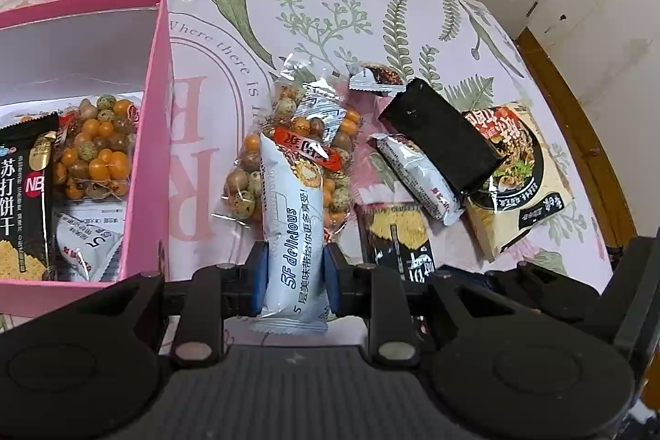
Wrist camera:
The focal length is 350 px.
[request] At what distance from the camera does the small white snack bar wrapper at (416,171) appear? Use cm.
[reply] 28.1 cm
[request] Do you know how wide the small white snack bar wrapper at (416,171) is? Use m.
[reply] 0.031 m
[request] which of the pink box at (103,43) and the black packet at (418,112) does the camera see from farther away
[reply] the black packet
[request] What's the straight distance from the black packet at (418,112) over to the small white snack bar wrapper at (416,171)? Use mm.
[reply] 60 mm
